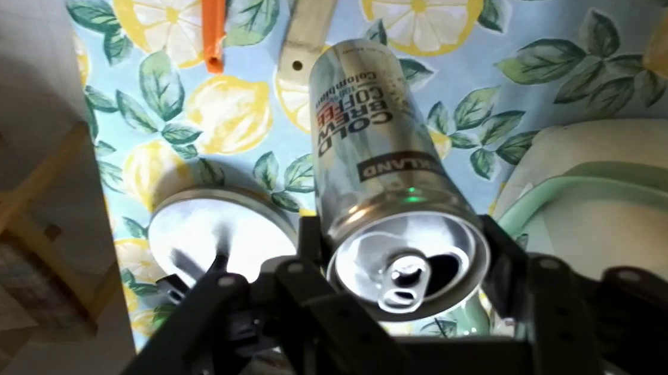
> How much more distant than the silver coffee can located at column 381, row 141 is the tablecloth located at column 230, row 114 (mm)? Leave out the unit.
202
> What's the camera depth reading for point column 75, row 220 (mm)? Leave out the unit.
1582
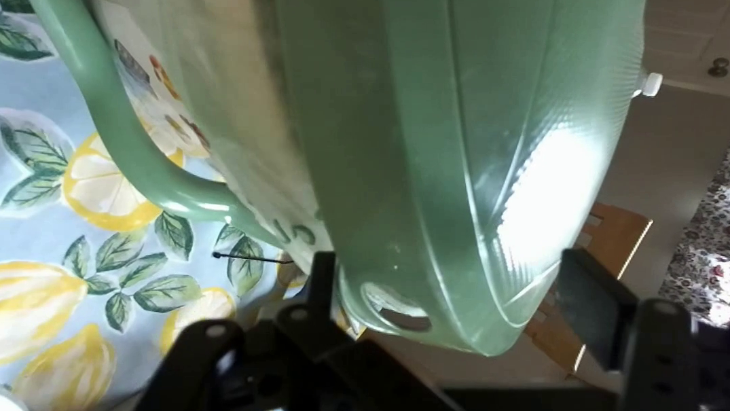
> How much more distant than point column 52, row 373 is point column 661, row 141 (mm)? Leave out the unit.
1625
> What's the camera depth reading for point column 464, row 389 (mm)? Leave out the unit.
95
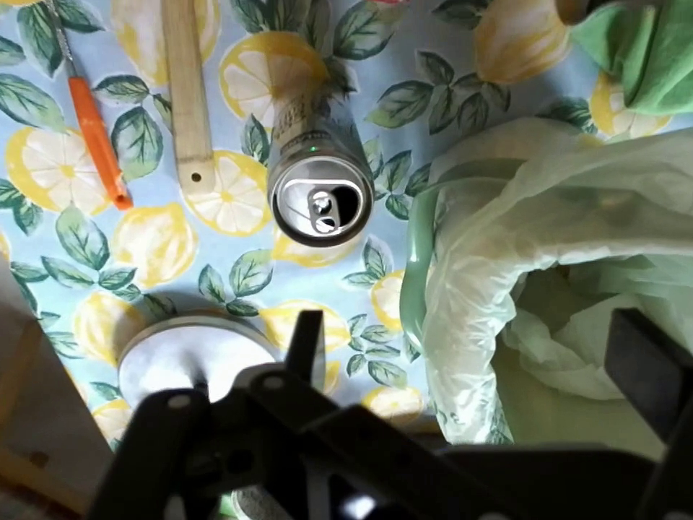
> How much more distant than the orange-handled utensil located at column 96, row 137 is the round metallic lid located at column 186, row 347 (mm)? Leave out the unit.
102
> What's the camera depth reading for the pale green bag located at column 626, row 224 (mm)? Leave out the unit.
234
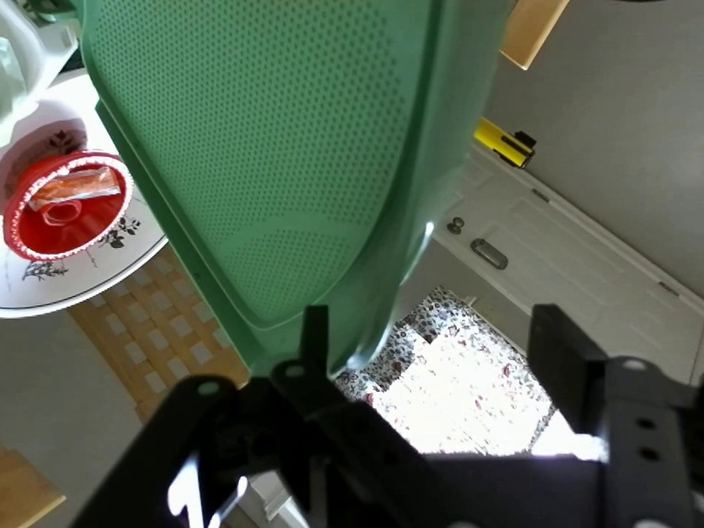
> How much more distant than point column 124, row 400 is point column 452, row 434 (mm)? Leave out the unit.
737
> What's the camera depth reading for point column 685, row 408 (mm)? Leave out the unit.
116
